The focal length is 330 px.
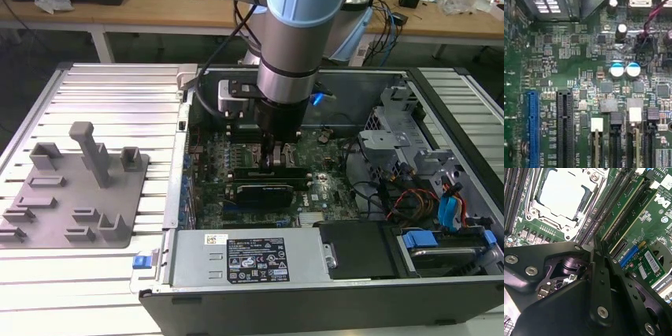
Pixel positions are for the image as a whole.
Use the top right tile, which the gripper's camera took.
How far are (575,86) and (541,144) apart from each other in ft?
0.131

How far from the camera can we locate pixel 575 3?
18.0 centimetres

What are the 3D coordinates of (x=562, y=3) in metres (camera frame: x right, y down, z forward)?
(-0.013, -0.041, 0.174)

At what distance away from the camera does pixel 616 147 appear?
187mm

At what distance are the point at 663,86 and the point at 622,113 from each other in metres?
0.029

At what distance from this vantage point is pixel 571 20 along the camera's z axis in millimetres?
199

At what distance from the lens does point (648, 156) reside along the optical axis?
186 millimetres

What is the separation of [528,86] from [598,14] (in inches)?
2.37

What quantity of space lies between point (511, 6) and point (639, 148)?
102 mm

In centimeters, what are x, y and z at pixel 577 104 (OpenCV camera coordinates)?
(-0.6, 1.2, 19.4)

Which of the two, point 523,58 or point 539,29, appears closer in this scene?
point 523,58

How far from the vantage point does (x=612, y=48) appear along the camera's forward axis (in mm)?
197

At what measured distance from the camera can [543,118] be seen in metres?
0.193

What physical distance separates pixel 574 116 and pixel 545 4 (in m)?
0.064

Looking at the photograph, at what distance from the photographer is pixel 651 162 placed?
18.6 cm

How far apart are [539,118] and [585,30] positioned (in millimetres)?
59

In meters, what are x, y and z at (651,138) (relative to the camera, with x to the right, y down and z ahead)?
(0.037, 0.032, 0.187)

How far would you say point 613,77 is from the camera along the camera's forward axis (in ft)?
0.631

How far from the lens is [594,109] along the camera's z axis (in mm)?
193
